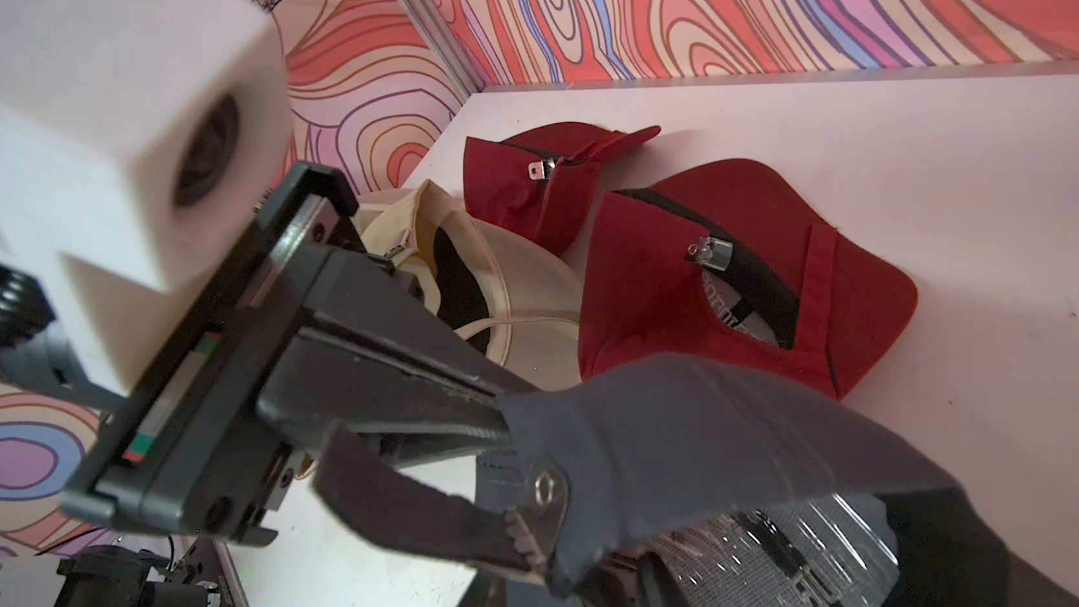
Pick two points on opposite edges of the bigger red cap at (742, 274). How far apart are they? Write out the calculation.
Physical span ~ 22.8 cm
Edges: (587, 262), (916, 288)
Span in the image = sqrt((916 - 587)**2 + (288 - 262)**2) = 330 px
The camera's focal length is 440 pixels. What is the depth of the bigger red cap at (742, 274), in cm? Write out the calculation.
Distance from the camera = focal length * physical span / span in the image = 440 * 22.8 / 330 = 30.4 cm
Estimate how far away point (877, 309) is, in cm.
29.5
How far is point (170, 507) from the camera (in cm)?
9.3
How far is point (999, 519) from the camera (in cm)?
23.1
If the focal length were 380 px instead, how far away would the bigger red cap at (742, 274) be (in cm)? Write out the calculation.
Distance from the camera = focal length * physical span / span in the image = 380 * 22.8 / 330 = 26.3 cm
